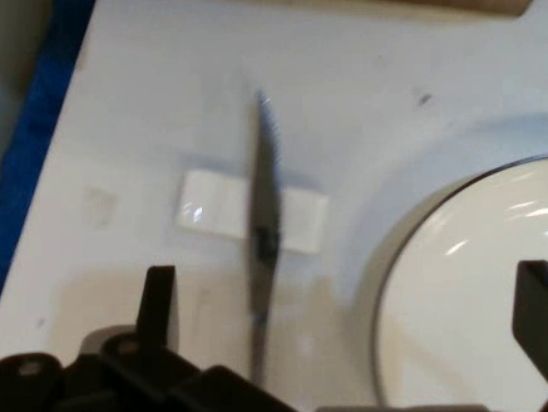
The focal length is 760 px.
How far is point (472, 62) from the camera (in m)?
0.385
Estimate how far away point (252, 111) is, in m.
0.405
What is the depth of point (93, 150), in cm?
42.1
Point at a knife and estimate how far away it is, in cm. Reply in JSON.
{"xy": [265, 205], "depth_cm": 38.5}
